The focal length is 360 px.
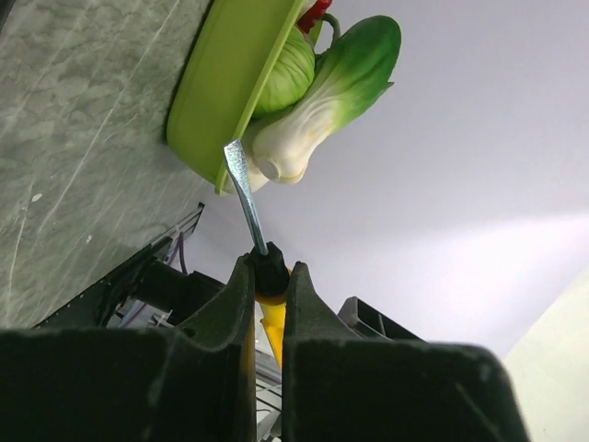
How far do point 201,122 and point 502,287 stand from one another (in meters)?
0.770

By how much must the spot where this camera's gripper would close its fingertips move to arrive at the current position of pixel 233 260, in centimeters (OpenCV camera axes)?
(-13.2, 6.7, 68.3)

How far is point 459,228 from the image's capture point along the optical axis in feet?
2.551

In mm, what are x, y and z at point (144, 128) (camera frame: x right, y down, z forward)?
(-135, -86, 326)

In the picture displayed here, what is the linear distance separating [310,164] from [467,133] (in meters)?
0.324

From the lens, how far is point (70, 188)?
255 mm

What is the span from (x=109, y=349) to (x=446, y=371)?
3.1 centimetres

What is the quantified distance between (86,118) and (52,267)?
0.129 meters

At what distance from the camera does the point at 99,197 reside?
1.001 ft

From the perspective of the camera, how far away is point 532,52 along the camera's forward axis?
67.9 cm

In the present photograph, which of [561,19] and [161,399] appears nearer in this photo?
[161,399]

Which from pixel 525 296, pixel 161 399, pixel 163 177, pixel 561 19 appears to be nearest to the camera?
pixel 161 399

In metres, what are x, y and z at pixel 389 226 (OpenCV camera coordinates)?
(0.210, 0.008, 0.786)

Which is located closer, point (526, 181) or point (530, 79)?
point (530, 79)

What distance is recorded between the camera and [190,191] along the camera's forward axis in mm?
617

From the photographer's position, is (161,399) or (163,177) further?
(163,177)

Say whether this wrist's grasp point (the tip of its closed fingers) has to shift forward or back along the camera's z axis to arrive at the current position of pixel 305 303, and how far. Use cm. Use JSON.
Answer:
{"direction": "back", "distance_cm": 5.3}

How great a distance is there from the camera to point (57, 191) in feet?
0.795

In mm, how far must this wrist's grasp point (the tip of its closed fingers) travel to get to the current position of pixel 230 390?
96

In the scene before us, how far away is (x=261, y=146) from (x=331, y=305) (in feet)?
1.915

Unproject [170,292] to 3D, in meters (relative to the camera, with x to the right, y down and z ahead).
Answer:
(-0.173, 0.097, 0.507)

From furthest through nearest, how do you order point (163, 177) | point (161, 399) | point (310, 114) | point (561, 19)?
point (561, 19) > point (163, 177) > point (310, 114) > point (161, 399)

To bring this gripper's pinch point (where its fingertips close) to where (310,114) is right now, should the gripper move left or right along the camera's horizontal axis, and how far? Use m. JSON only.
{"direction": "right", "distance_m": 0.023}

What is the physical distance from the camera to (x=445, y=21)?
67.7 centimetres

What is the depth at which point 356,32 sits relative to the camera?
0.406 metres

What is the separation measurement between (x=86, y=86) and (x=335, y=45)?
0.286 meters

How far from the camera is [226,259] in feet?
2.734
